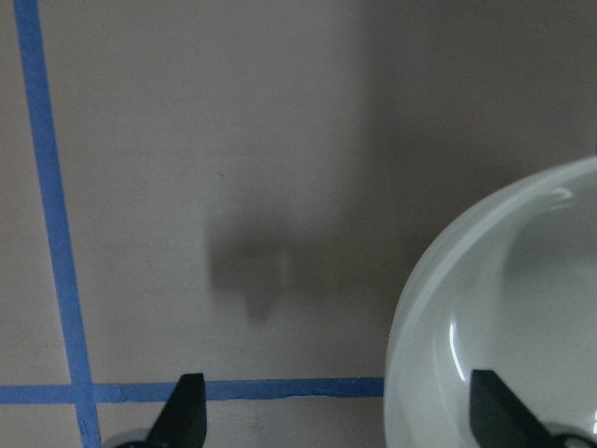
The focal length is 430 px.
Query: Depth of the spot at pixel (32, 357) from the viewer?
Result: 0.201 metres
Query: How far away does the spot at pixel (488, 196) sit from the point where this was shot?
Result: 0.186 metres
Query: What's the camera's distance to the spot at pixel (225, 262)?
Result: 0.192 metres
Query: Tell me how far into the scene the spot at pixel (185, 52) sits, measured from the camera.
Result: 0.176 metres
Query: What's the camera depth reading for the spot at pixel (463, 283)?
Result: 0.193 metres
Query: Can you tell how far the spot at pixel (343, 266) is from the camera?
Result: 0.192 metres
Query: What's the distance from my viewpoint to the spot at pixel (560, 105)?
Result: 0.179 metres
